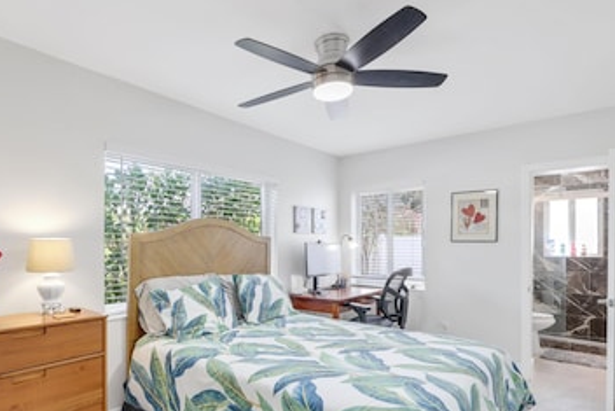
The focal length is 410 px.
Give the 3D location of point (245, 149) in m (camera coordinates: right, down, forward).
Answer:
(-0.67, -0.54, 4.16)

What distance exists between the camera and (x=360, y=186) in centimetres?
548

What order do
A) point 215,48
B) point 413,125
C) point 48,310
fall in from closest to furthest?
point 48,310
point 215,48
point 413,125

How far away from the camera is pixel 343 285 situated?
511 centimetres

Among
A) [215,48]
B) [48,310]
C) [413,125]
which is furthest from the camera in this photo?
[413,125]

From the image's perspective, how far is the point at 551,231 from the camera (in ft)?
19.2

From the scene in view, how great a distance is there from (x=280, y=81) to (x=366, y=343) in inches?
77.6

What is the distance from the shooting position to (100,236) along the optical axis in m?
2.78

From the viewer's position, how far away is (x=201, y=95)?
337 centimetres

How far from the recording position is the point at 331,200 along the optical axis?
216 inches

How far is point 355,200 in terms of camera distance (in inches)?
220

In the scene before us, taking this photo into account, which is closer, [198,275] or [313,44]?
[313,44]

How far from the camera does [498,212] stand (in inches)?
176

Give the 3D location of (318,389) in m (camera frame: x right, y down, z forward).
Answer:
(0.04, 0.85, 1.82)

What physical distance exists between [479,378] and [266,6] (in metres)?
2.21

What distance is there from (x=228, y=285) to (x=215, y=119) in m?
1.58

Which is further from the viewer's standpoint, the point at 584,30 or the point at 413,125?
the point at 413,125

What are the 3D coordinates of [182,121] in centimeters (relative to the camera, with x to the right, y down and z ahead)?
(-112, -71, 351)

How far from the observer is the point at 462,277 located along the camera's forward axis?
465 cm

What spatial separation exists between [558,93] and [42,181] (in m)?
3.97

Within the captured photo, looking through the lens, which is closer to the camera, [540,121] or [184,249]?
[184,249]

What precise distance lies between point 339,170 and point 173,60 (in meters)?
3.23

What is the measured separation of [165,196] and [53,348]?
5.31 feet
